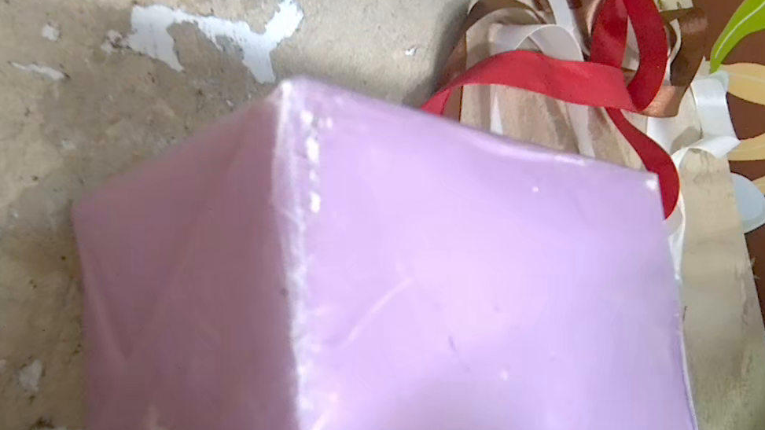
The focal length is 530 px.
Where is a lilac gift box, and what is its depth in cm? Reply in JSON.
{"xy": [386, 332], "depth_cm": 7.1}
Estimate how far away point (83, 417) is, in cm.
11.6
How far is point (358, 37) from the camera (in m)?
0.193
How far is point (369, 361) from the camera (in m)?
0.069
